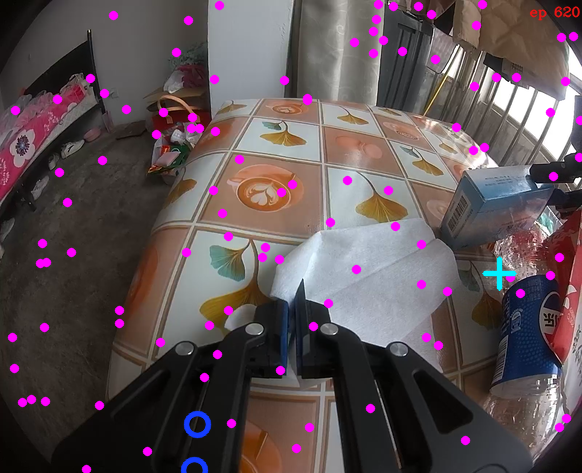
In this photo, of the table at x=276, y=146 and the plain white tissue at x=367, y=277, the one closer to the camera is the plain white tissue.
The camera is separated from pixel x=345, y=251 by 147 millimeters.
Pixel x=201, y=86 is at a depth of 836 millimeters.
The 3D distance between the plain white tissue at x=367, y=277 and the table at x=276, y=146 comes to 175 millimeters.
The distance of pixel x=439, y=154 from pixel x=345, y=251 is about 291 millimeters.
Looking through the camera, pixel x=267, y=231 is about 163 millimeters away.
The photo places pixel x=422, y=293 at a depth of 137 millimeters.
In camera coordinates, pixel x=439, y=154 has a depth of 293 millimeters.
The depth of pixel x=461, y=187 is 149 millimeters.
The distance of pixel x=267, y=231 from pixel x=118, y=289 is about 754 millimeters.
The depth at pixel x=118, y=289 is 597 millimeters.
